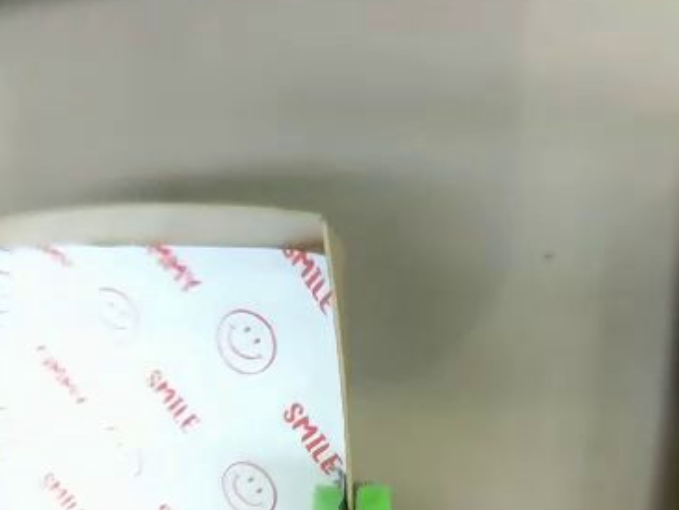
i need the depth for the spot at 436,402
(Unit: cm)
26.7 cm.
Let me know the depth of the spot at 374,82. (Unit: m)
0.264 m.
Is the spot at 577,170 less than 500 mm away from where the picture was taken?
Yes.
